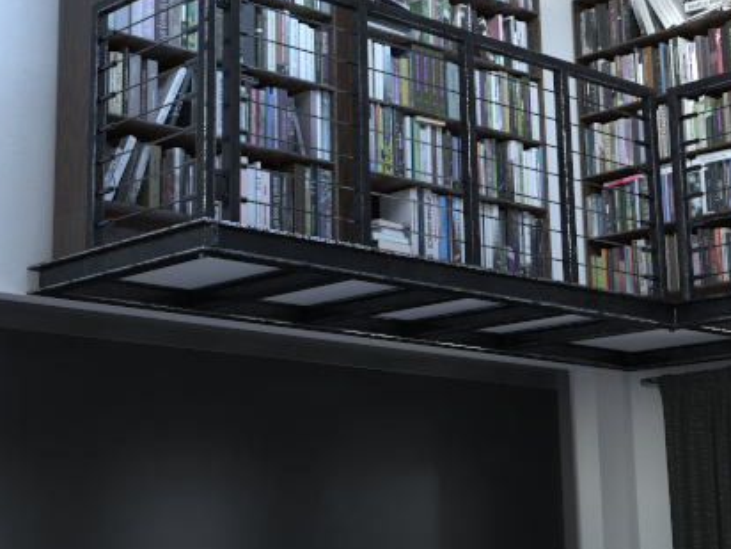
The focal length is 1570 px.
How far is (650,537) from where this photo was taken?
23.2ft

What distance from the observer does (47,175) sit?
523 cm

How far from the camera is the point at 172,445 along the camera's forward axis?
5.58 m

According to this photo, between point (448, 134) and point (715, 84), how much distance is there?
3.40 feet

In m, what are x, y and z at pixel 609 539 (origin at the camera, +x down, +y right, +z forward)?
(1.14, 1.05, 6.98)

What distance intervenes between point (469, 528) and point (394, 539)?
43 centimetres

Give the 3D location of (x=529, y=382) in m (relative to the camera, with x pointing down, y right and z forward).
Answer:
(0.47, 0.71, 6.95)

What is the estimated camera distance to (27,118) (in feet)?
17.1

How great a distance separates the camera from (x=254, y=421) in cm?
585

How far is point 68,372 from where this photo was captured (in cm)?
532

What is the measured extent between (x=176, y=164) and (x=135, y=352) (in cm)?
71

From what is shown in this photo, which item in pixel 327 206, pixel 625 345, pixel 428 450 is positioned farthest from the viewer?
pixel 625 345

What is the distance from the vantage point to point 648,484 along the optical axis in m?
7.12

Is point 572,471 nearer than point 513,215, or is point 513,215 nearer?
point 513,215

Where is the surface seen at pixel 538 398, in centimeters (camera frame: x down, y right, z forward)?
(54, 75, 698)

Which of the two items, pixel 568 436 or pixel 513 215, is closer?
pixel 513 215

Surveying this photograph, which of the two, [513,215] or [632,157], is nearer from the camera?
[513,215]

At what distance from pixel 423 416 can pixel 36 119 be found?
83.8 inches

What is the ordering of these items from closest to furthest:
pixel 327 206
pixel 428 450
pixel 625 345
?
pixel 327 206 → pixel 428 450 → pixel 625 345

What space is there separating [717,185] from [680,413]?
100 cm

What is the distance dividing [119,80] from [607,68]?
9.18 ft

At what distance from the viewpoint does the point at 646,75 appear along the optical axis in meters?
7.04

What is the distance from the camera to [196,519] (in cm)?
560
